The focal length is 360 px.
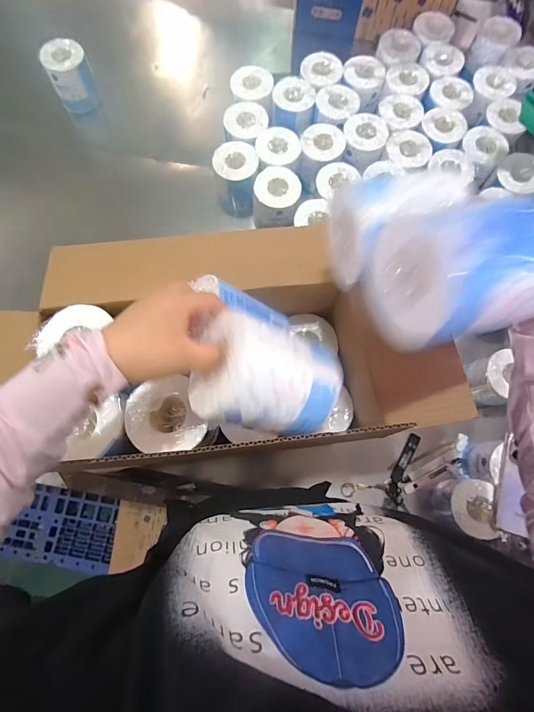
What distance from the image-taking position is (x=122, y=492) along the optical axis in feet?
1.851

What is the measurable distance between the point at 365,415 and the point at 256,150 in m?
0.617

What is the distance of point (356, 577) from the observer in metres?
0.237

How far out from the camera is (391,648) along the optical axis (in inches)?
7.83

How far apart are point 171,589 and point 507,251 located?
282 millimetres

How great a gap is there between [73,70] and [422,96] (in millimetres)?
828

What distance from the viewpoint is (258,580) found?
0.214 meters

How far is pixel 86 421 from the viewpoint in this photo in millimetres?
417

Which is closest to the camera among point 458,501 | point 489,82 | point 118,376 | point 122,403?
point 118,376

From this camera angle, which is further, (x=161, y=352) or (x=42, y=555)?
(x=42, y=555)

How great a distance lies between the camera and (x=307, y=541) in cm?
25.4

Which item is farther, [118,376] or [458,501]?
[458,501]

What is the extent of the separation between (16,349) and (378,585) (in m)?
0.476

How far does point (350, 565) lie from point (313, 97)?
93.1 cm

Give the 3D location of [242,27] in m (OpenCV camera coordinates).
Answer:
(-0.083, -1.109, 1.204)

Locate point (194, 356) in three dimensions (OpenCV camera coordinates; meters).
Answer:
(-0.060, 0.000, 0.298)

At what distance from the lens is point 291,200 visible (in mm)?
756

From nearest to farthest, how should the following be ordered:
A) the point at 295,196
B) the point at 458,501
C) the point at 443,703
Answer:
the point at 443,703 → the point at 458,501 → the point at 295,196

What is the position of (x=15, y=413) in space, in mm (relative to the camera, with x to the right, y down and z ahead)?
(-173, 39, 245)

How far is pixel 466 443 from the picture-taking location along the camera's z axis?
2.453 ft

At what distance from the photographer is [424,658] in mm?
197

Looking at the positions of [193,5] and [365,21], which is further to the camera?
[193,5]

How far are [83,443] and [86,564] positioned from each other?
3.582ft
